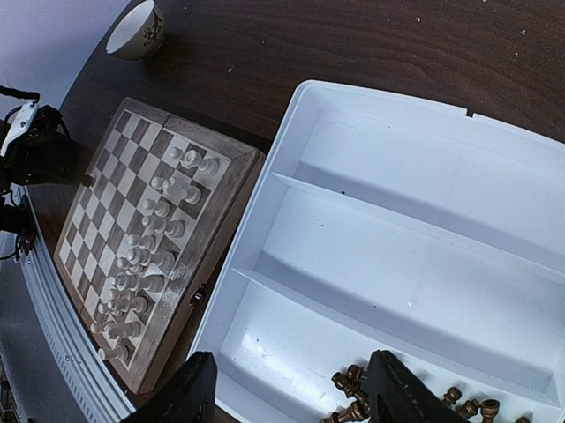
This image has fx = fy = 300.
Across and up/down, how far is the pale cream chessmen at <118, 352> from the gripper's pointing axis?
Left 0.183 m, then down 0.159 m
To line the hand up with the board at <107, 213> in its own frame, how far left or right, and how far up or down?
Left 0.228 m, then down 0.050 m
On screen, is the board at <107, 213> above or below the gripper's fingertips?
Above
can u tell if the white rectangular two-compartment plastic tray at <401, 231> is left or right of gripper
Right
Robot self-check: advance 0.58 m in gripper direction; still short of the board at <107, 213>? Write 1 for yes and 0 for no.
0
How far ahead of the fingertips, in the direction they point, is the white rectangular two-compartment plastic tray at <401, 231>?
0.123 m
